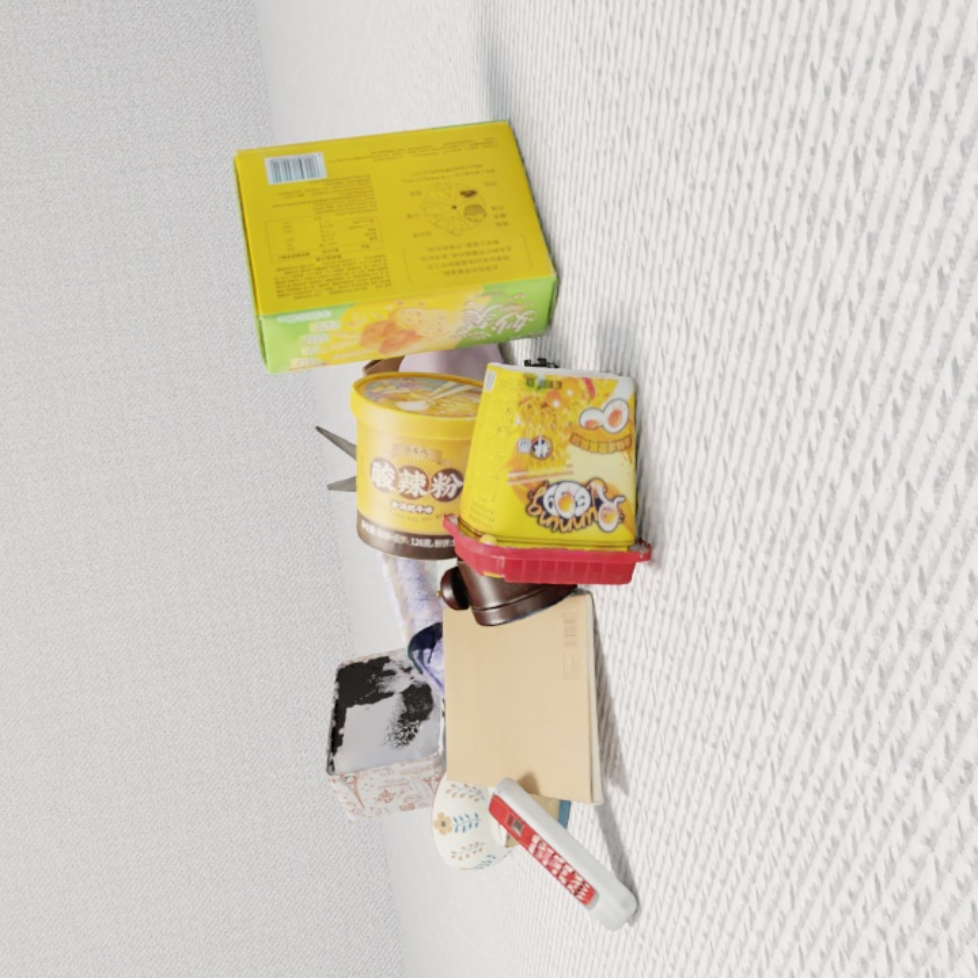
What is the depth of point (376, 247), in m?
0.866
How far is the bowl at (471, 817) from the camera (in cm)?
124.1
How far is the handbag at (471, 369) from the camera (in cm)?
105.3
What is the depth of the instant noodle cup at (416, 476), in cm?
91.4
